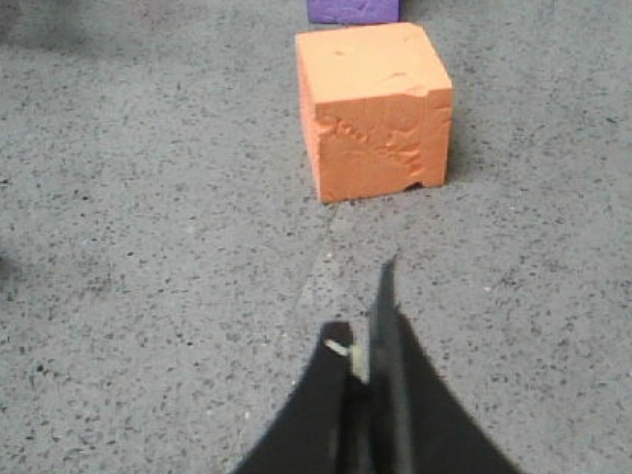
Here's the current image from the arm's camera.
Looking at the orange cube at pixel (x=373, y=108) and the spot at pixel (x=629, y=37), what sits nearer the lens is the orange cube at pixel (x=373, y=108).
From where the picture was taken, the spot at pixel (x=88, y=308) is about 32 centimeters away.
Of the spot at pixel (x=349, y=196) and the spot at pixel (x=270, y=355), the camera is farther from the spot at pixel (x=349, y=196).
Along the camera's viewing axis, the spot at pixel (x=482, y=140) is 39 centimeters out.
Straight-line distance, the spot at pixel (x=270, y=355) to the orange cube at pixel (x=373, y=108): 11 centimeters.
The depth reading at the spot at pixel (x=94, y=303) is 32 centimeters.
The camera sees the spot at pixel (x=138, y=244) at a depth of 35 centimeters.
